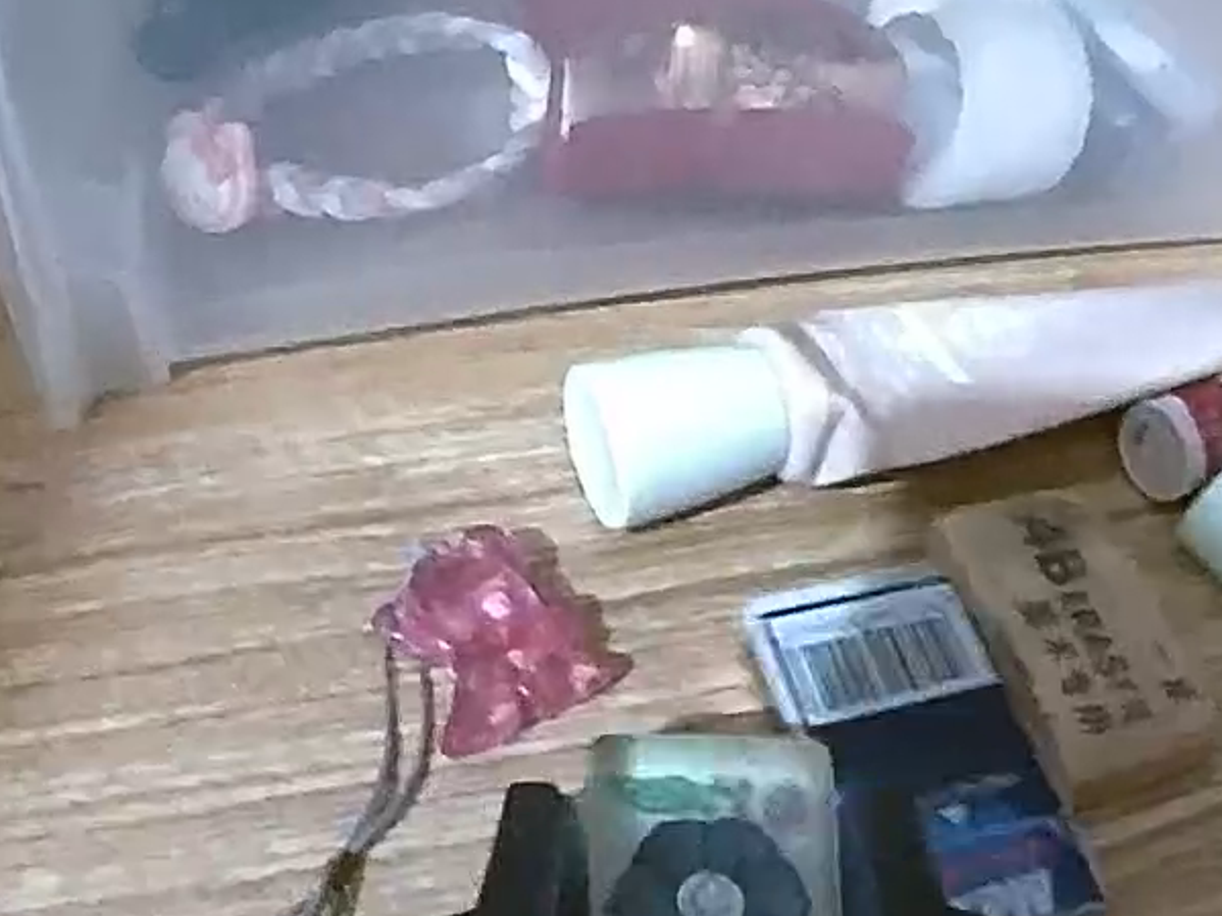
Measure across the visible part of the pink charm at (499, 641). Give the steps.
Real size ≈ 2.6 cm
Opposite edges: (445, 536), (541, 723)
Apparent size = √((541 − 445)² + (723 − 536)²) = 210 px
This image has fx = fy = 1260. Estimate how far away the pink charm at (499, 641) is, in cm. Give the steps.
Distance = focal length × real size / apparent size = 1260 × 2.6 / 210 = 15.6 cm
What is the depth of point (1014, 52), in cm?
17.0
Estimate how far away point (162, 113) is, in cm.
13.2
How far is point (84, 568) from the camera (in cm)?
14.8
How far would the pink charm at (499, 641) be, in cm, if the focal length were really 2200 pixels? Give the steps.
Distance = focal length × real size / apparent size = 2200 × 2.6 / 210 = 27.2 cm
